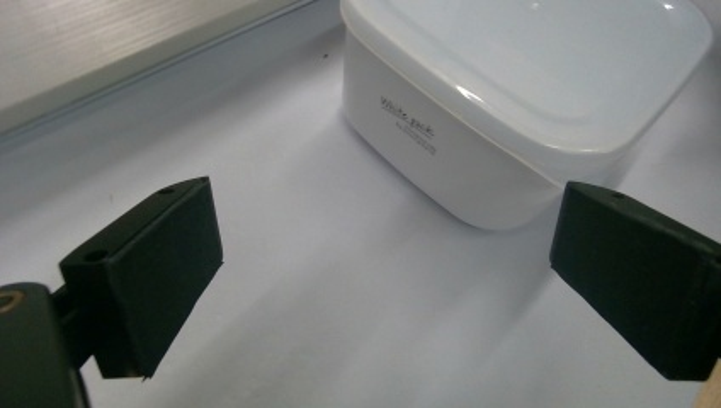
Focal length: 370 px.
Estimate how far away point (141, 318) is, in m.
0.07
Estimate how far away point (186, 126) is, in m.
0.17
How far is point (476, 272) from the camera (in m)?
0.15
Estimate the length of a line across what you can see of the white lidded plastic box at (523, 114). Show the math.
Real size ≈ 11.3 cm
Endpoints: (346, 114), (658, 114)
Size in pixels = 658 - 346 = 312 px
